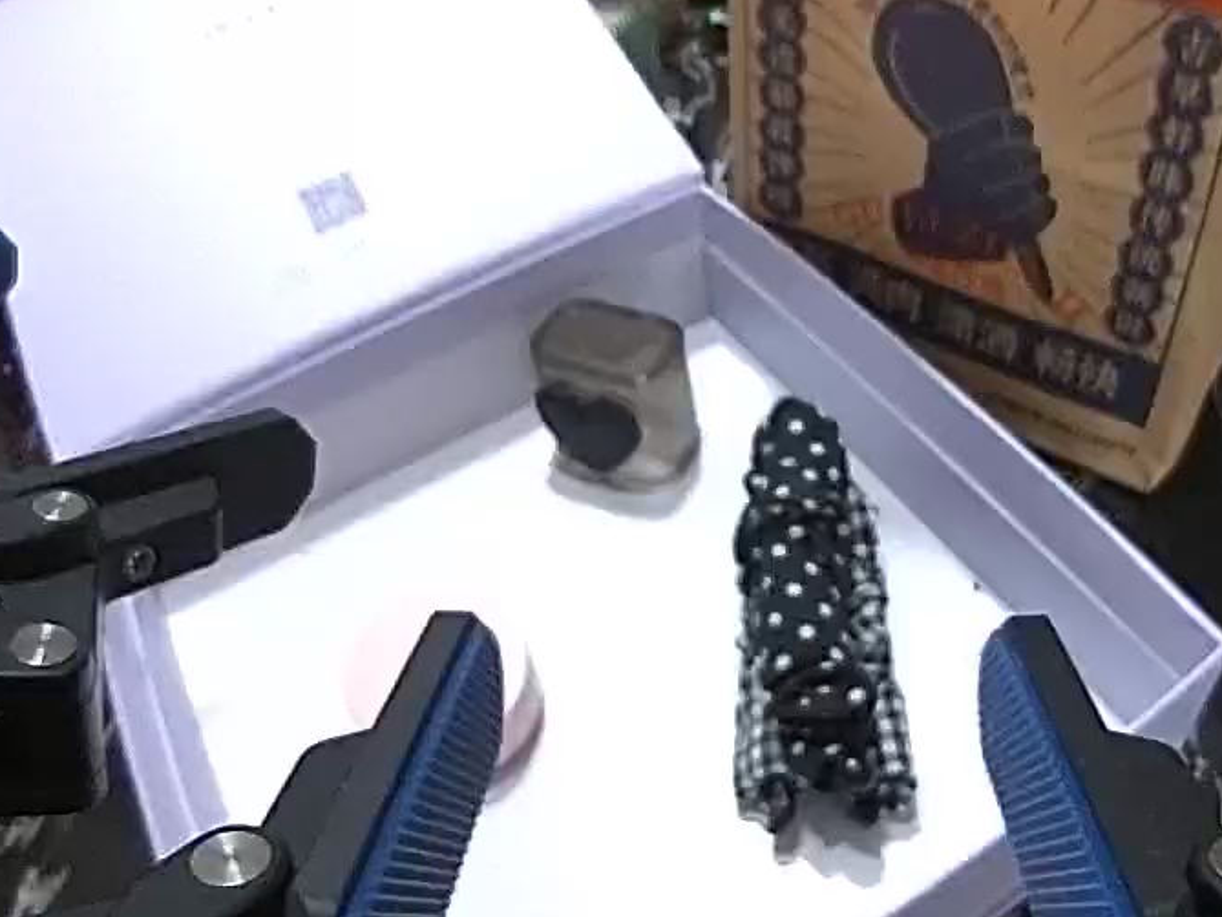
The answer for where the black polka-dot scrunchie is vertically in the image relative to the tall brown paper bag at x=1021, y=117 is down.
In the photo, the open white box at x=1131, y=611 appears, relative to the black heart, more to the right.
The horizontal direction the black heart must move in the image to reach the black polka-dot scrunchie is right.
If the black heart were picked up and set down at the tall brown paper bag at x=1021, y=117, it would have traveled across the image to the right.
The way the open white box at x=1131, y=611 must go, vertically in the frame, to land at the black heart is up.
